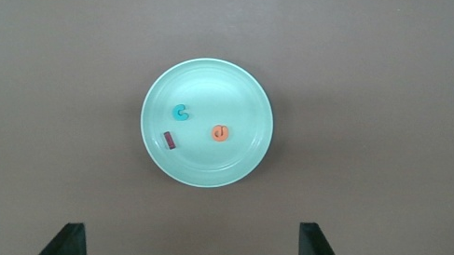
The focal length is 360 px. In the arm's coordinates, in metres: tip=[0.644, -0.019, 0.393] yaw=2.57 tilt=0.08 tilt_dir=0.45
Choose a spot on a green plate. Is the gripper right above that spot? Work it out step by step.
Green plate: pixel (218, 94)
Spot straight below the gripper: (221, 93)
Offset right in the picture: about -0.004 m
Offset up in the picture: about 0.000 m
Picture right, in the arm's axes = (cos(yaw), sin(yaw)) = (cos(2.57), sin(2.57)) = (-0.841, 0.541)
Picture up, in the arm's axes = (-sin(yaw), cos(yaw)) = (-0.541, -0.841)
Move = offset right * picture right + offset up * picture up = -0.004 * (-0.841, 0.541) + 0.000 * (-0.541, -0.841) = (0.003, -0.002) m
Goal = tip + move = (0.644, -0.019) + (0.003, -0.002) = (0.647, -0.021) m
Length of the move = sqrt(0.003^2 + (-0.002)^2) = 0.004 m
Lined up (within 0.02 m)? 0.004 < 0.02, so yes
